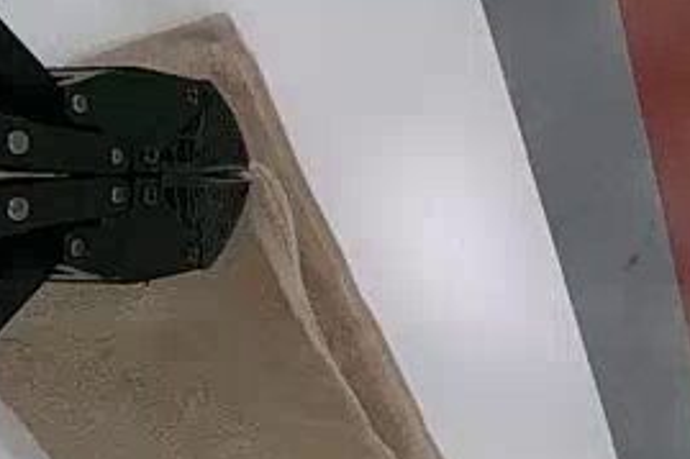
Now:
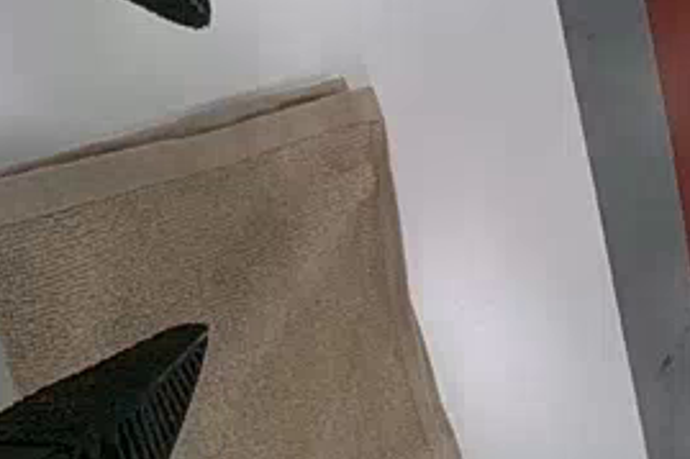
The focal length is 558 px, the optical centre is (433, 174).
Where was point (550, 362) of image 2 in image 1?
[479, 263]
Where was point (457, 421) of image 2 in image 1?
[396, 319]
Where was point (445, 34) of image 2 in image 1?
out of view
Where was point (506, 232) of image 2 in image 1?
[425, 151]
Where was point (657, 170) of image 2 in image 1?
[616, 78]
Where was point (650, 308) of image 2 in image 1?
[615, 212]
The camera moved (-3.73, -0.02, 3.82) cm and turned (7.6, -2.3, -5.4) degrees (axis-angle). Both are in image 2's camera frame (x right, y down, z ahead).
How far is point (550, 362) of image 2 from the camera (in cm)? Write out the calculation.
In image 1: (479, 263)
Lens distortion: small
With the camera's turn undone = (479, 263) rotated by (-7.6, 2.3, 5.4) degrees = (491, 347)
Disparity in x = 491 − 550 = -59 px
Pixels from centre = 491 − 433 = 58 px
Depth = (focal length × move right − pixels from centre × move ahead) / disparity = (558 × (-3.73) − 58 × 3.82) / (-59) = (-2081.34 − 221.56) / (-59) = -2302.9 / (-59) = 39.0 cm
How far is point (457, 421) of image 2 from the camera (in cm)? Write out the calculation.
In image 1: (396, 319)
Lens distortion: small
With the camera's turn undone = (396, 319) rotated by (-7.6, 2.3, 5.4) degrees = (400, 397)
Disparity in x = 400 − 457 = -57 px
Pixels from centre = 400 − 433 = -33 px
Depth = (focal length × move right − pixels from centre × move ahead) / disparity = (558 × (-3.73) − (-33) × 3.82) / (-57) = (-2081.34 − (-126.06)) / (-57) = -1955.28 / (-57) = 34.3 cm
